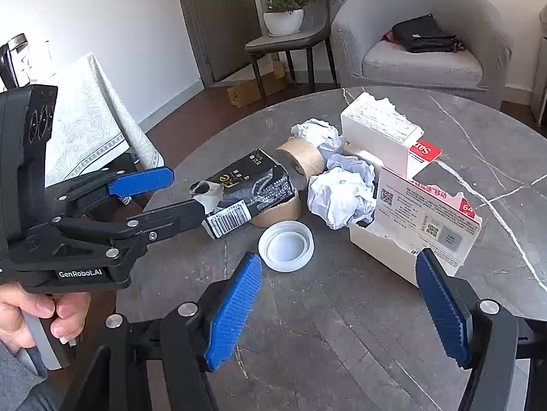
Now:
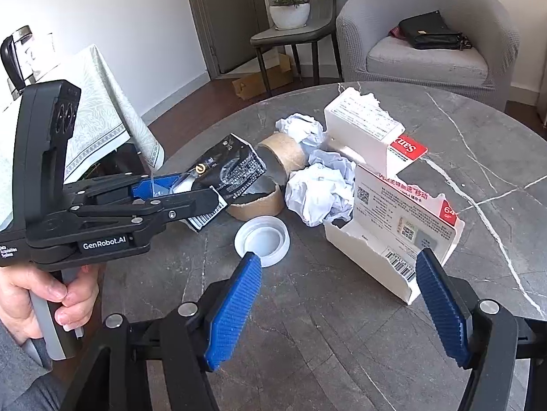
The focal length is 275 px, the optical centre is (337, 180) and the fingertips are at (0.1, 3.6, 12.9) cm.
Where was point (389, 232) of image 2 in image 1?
[412, 230]
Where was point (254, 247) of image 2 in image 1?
[277, 253]
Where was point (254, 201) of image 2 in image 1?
[273, 207]
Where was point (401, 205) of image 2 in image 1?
[426, 204]
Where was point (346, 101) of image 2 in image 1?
[362, 106]
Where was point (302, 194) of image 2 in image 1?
[326, 197]
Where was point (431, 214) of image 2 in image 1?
[457, 211]
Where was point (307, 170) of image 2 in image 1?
[328, 174]
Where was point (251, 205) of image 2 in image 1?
[271, 211]
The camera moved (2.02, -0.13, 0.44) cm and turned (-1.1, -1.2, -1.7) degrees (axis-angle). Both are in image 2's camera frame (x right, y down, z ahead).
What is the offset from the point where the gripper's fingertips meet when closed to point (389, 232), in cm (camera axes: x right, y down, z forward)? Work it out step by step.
In image 1: (412, 230)
Lens distortion: too large to triangulate
Estimated depth ≈ 17.4 cm
Right of the camera = (x − centre x) × depth ÷ focal length = (389 − 337) × 17.4 ÷ 275 = 3.3 cm
Down from the camera = (y − centre y) × depth ÷ focal length = (232 − 180) × 17.4 ÷ 275 = 3.3 cm
Offset = (right, down, depth) − fingertips = (3.3, 3.3, 17.4) − (0.1, 3.6, 12.9) = (3.2, -0.3, 4.5) cm
Between the fingers? no
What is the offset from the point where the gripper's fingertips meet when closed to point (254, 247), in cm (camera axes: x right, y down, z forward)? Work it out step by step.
In image 1: (277, 253)
Lens distortion: too large to triangulate
Estimated depth ≈ 19.3 cm
Right of the camera ≈ -6.2 cm
Down from the camera ≈ 5.0 cm
Offset = (right, down, depth) − fingertips = (-6.2, 5.0, 19.3) − (0.1, 3.6, 12.9) = (-6.3, 1.4, 6.4) cm
Between the fingers? no
